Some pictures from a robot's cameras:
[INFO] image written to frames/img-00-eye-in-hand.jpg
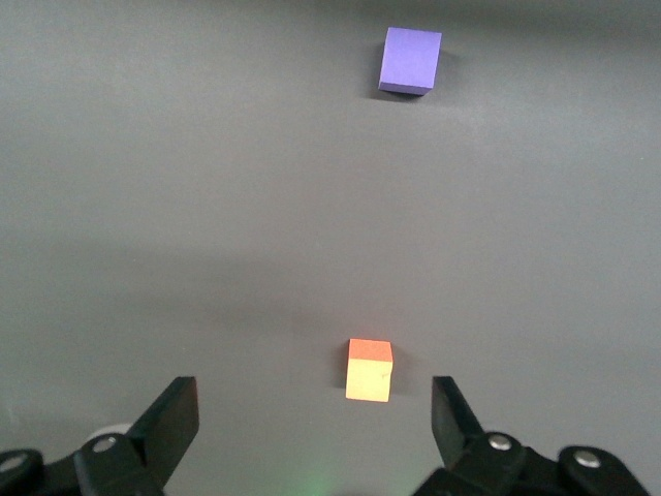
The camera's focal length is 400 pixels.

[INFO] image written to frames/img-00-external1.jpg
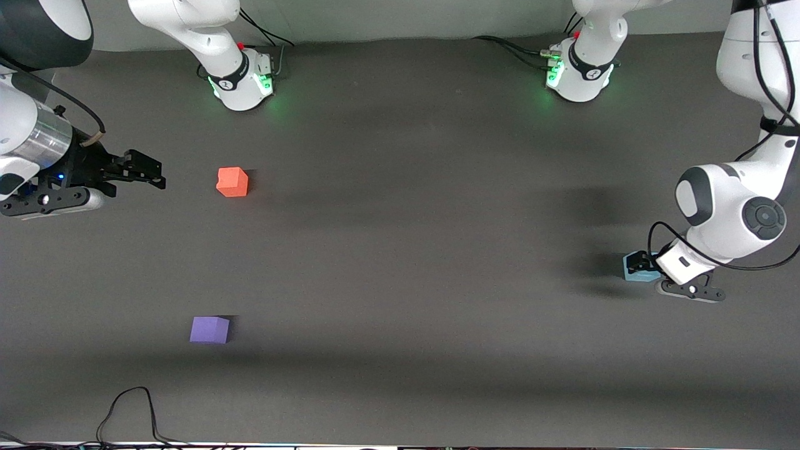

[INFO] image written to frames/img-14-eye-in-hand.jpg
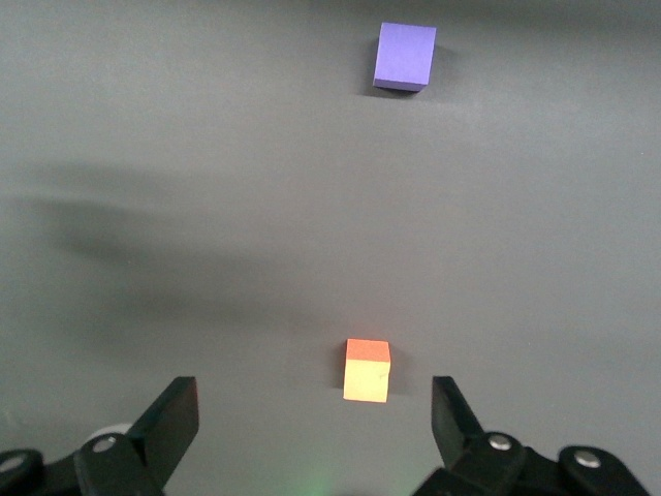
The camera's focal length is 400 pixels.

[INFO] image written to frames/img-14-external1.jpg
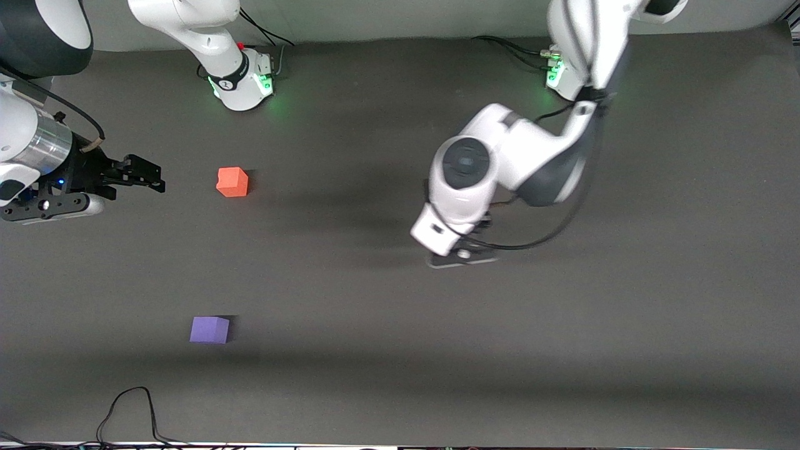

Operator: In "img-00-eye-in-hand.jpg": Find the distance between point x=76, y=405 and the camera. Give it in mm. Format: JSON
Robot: {"answer_mm": 661}
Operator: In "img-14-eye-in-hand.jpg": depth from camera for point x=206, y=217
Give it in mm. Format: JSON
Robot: {"answer_mm": 568}
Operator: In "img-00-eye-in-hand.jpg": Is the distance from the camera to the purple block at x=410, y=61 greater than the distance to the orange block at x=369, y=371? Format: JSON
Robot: {"answer": false}
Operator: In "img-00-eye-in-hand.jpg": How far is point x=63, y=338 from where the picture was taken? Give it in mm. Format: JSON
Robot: {"answer_mm": 634}
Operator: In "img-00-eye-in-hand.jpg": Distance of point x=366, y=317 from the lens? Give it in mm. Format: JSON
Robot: {"answer_mm": 594}
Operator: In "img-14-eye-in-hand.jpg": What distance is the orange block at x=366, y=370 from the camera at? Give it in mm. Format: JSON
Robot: {"answer_mm": 544}
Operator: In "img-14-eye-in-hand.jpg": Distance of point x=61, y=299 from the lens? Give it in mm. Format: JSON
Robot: {"answer_mm": 613}
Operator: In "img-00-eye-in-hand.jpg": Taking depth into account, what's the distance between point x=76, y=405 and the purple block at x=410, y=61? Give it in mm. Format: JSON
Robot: {"answer_mm": 733}
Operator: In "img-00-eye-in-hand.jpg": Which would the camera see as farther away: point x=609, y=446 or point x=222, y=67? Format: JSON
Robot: {"answer": "point x=609, y=446"}
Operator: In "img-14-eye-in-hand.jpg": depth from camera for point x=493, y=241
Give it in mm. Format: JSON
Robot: {"answer_mm": 549}
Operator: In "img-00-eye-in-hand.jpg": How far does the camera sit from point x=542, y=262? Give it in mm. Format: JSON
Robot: {"answer_mm": 559}
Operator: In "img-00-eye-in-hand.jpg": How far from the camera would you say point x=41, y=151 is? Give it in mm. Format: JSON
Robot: {"answer_mm": 569}
